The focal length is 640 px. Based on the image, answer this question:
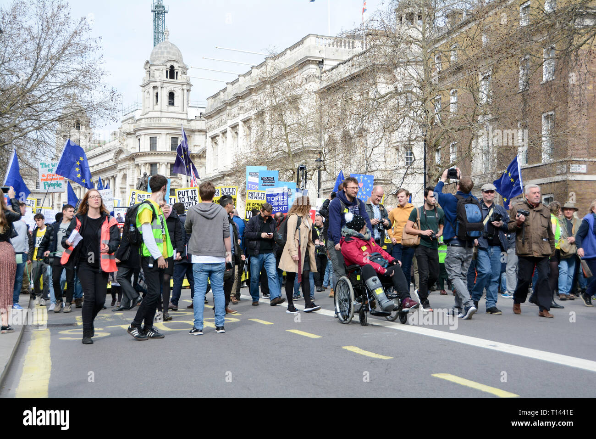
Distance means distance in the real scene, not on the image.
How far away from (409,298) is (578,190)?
74.9 ft

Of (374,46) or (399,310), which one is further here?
(374,46)

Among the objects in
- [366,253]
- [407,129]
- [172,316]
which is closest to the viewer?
[366,253]

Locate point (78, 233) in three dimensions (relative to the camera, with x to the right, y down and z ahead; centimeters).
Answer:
(-288, 19, 841)

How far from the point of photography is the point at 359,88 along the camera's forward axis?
26016 millimetres

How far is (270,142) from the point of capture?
3778cm

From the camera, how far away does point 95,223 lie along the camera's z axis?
8.62 meters

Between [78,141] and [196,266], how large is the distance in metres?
21.7

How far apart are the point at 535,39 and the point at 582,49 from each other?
703cm

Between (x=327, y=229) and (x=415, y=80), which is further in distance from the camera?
(x=415, y=80)

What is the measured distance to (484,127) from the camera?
80.3 ft

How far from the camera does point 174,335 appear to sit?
8773 millimetres

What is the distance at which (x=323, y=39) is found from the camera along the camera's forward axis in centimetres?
4984

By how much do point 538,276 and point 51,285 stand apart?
9.48 meters

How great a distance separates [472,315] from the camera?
950 cm

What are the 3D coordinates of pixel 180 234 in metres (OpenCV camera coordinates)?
(-2.05, 0.27, 11.18)

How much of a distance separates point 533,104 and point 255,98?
36.4m

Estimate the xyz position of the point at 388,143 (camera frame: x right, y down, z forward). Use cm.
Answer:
(361, -306, 2569)

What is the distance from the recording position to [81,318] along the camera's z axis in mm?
11539

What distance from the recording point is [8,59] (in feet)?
80.0

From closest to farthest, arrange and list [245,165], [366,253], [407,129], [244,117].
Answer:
[366,253] < [407,129] < [245,165] < [244,117]

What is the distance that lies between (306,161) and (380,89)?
27.2 ft

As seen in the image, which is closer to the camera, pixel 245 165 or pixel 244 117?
pixel 245 165
